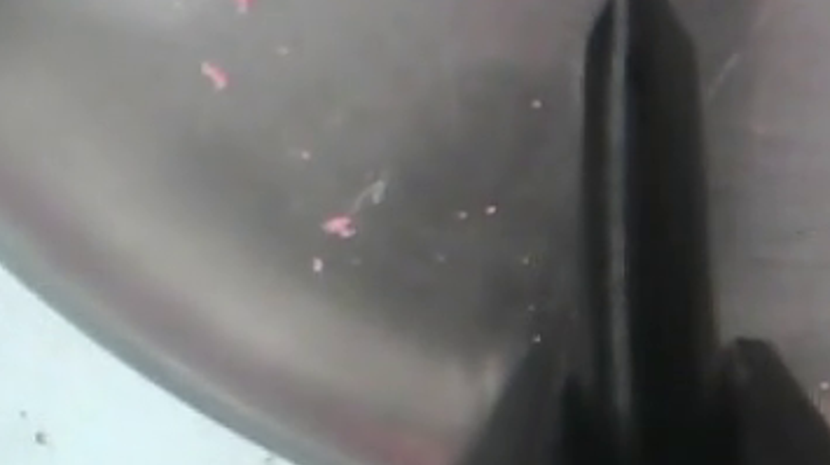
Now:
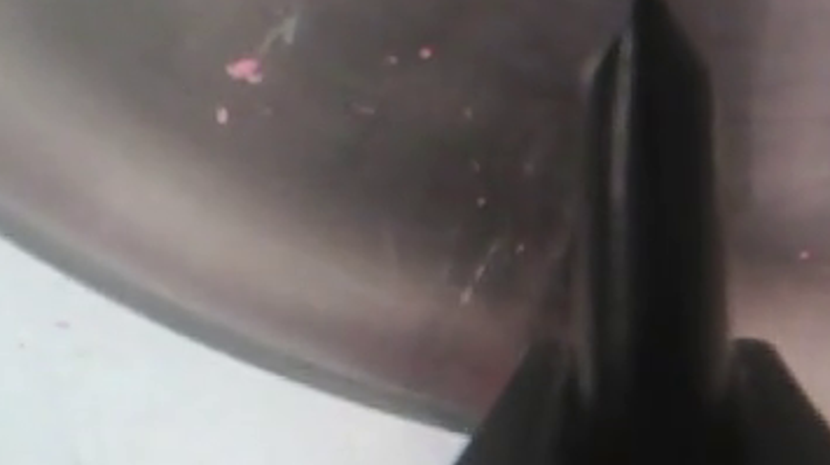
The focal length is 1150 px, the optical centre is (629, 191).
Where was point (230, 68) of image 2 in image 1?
[326, 225]
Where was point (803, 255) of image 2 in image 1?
[823, 386]
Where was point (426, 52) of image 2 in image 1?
[491, 209]
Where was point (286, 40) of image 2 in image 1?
[374, 200]
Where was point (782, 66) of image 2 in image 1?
[795, 216]
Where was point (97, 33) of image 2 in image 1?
[220, 197]
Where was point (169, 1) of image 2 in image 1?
[280, 169]
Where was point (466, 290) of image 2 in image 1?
hidden
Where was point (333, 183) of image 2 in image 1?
[409, 323]
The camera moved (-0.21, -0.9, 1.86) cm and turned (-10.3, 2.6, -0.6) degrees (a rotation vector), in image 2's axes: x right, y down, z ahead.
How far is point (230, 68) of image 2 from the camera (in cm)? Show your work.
In image 1: (326, 225)
Lens distortion: small
Corrected for the turn = (326, 225) rotated by (10.3, -2.6, 0.6) degrees = (266, 12)
Parallax in y = 12 - 68 = -56 px
Pixels from centre = 12 - 191 = -179 px
Depth = (focal length * move down - pixels from centre * move ahead) / parallax = (1150 * (-0.9) - (-179) * 1.86) / (-56) = (-1035 - (-332.94)) / (-56) = -702.06 / (-56) = 12.5 cm
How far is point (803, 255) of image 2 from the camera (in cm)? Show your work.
In image 1: (823, 386)
Lens distortion: small
Corrected for the turn = (823, 386) rotated by (10.3, -2.6, 0.6) degrees = (766, 179)
Parallax in y = 179 - 255 = -76 px
Pixels from centre = 179 - 191 = -12 px
Depth = (focal length * move down - pixels from centre * move ahead) / parallax = (1150 * (-0.9) - (-12) * 1.86) / (-76) = (-1035 - (-22.32)) / (-76) = -1012.68 / (-76) = 13.3 cm
